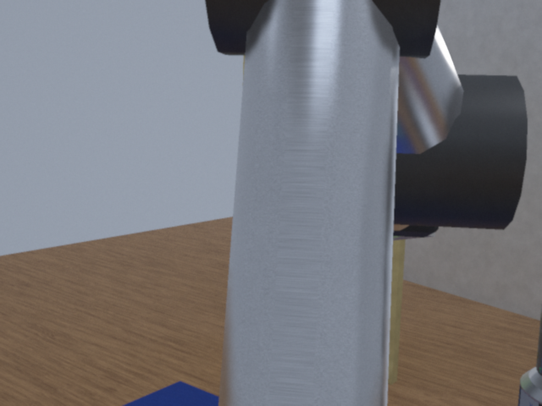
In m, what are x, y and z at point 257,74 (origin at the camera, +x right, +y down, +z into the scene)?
(-0.005, -0.047, 0.231)

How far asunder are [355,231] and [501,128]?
0.385 feet

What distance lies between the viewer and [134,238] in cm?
533.3

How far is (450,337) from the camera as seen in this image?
3180mm

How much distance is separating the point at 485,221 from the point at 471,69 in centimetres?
368.0

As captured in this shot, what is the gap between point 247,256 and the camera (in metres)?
0.218

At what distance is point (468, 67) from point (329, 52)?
3.790m

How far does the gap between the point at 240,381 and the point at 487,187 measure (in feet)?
0.505

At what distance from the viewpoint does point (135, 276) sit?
416.7cm

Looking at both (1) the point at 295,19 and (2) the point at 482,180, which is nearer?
(1) the point at 295,19

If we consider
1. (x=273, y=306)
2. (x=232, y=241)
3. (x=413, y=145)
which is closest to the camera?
(x=273, y=306)

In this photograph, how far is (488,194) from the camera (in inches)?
11.64

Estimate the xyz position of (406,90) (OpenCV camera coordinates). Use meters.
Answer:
(0.058, -0.048, 0.271)

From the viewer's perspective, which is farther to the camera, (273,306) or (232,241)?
(232,241)

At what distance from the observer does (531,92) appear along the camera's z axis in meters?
3.446

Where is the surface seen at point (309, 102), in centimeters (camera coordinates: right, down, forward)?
(1.3, -3.4, 21.8)

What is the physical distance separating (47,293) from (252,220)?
12.451 ft

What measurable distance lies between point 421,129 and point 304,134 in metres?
0.090

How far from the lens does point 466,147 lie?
291 mm

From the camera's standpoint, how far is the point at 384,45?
23.1 centimetres

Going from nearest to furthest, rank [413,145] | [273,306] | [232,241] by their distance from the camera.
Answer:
[273,306]
[232,241]
[413,145]

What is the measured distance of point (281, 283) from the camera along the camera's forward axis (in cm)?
20.9
